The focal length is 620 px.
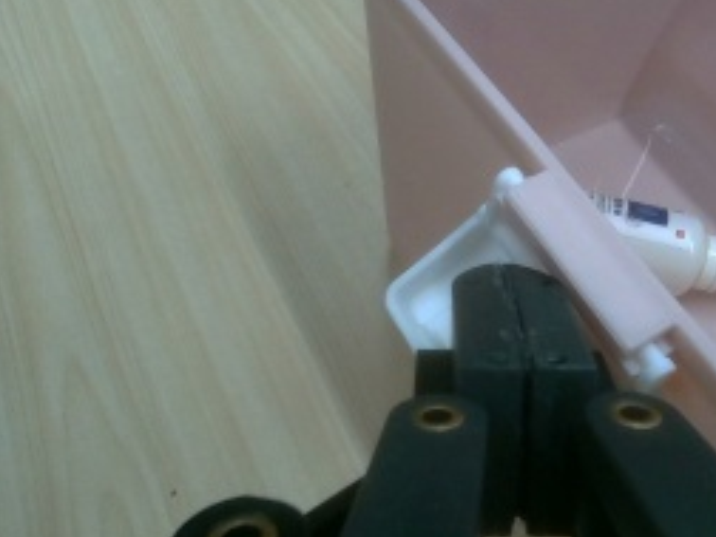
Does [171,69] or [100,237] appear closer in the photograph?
[100,237]

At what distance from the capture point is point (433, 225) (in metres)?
0.183

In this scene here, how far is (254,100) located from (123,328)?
117mm

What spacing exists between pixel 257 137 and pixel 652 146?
172mm

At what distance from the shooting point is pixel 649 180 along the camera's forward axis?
0.812 ft

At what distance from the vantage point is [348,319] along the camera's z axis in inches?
9.04

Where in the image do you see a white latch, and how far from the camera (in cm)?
(433, 294), 9.7 cm

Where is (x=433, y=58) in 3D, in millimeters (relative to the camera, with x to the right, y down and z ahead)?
(13, -34, 101)

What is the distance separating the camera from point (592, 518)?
66 millimetres

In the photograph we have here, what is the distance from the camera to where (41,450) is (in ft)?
0.713

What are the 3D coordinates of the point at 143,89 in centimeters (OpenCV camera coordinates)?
(-9.6, -8.2, 29.8)

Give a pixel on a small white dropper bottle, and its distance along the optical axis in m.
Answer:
(674, 237), 0.203 m

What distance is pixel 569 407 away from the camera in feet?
0.233

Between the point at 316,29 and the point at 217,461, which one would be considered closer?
the point at 217,461

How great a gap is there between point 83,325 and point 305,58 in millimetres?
155

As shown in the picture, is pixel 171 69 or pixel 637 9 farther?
pixel 171 69

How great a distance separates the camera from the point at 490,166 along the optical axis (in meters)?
0.099

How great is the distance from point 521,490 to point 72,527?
0.175 m

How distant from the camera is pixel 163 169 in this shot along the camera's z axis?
27.4 centimetres
